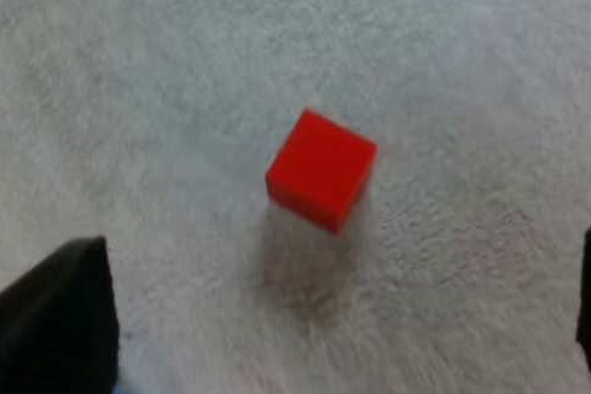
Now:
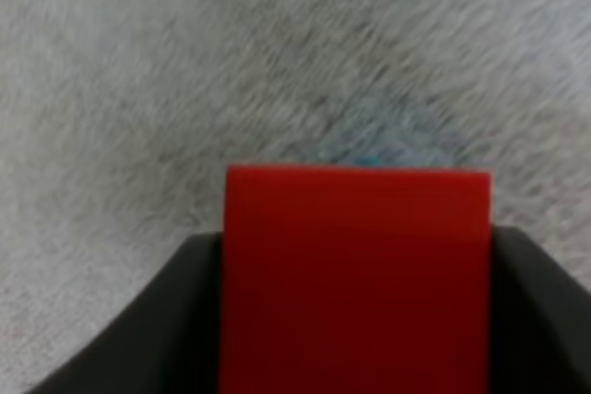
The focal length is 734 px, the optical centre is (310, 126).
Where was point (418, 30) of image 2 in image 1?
[149, 272]
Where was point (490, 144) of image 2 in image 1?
[173, 364]
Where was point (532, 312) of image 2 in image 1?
on the gripper
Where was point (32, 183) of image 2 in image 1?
out of view
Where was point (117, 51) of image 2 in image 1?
out of view
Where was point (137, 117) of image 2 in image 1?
out of view
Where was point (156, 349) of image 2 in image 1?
on the gripper
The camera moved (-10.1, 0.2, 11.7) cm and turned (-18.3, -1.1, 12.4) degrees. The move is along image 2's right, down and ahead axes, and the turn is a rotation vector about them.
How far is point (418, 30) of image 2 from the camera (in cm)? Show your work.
Match in image 1: (149, 272)
Lens distortion: small
With the camera's turn undone = (149, 272) rotated by (18.3, 1.1, -12.4) degrees = (176, 66)
Disparity in x = 176 - 418 = -242 px
Pixels from centre = 176 - 310 = -134 px
Depth = (focal length * move right - pixels from centre * move ahead) / disparity = (734 * (-10.1) - (-134) * 11.7) / (-242) = (-7413.4 - (-1567.8)) / (-242) = -5845.6 / (-242) = 24.2 cm
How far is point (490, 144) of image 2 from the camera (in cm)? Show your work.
Match in image 1: (173, 364)
Lens distortion: small
With the camera's turn undone = (173, 364) rotated by (18.3, 1.1, -12.4) degrees = (221, 144)
Disparity in x = 221 - 490 = -269 px
Pixels from centre = 221 - 310 = -89 px
Depth = (focal length * move right - pixels from centre * move ahead) / disparity = (734 * (-10.1) - (-89) * 11.7) / (-269) = (-7413.4 - (-1041.3)) / (-269) = -6372.1 / (-269) = 23.7 cm
